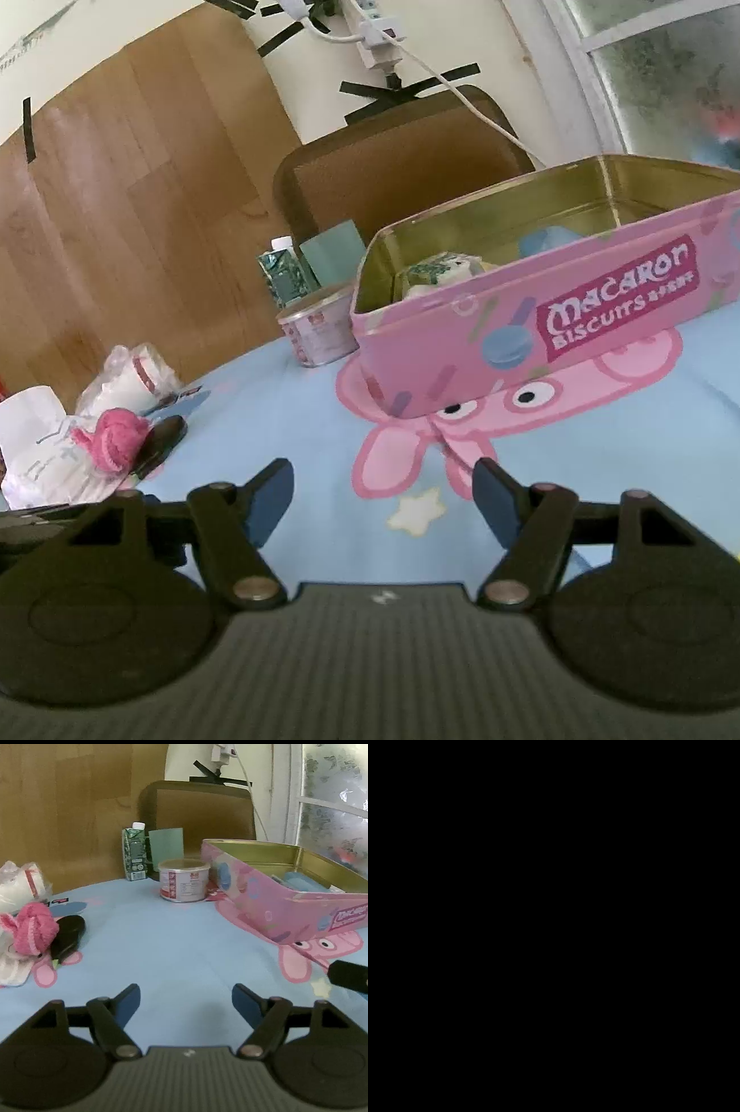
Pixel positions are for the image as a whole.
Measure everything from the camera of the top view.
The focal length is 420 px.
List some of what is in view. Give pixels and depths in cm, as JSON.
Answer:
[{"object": "pink knitted soft toy", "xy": [116, 436], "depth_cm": 32.7}, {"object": "open pink macaron tin", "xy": [563, 324], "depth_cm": 20.3}]

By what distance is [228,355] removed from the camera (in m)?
0.616

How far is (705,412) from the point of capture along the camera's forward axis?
14.0cm

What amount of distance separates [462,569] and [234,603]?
0.354 feet

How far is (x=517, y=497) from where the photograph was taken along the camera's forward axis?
3.50 inches

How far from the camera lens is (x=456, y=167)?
1.760ft

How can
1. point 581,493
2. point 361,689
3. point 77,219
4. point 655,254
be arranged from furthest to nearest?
point 77,219 > point 655,254 > point 581,493 > point 361,689

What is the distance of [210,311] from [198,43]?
0.411 m

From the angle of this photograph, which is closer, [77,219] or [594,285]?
[594,285]

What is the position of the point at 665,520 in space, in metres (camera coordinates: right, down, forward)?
(0.062, 0.032, 0.069)

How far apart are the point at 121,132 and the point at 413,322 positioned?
0.563 m

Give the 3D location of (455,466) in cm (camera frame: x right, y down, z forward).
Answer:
(3.9, 4.4, 18.8)

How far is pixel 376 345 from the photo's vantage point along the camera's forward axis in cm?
22.3

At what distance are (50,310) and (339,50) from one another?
2.009 feet

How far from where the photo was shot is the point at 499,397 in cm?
22.1

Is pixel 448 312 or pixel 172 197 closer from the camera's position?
pixel 448 312

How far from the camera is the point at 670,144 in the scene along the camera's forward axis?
40.4cm

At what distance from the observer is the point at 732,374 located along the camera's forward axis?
14.5 cm
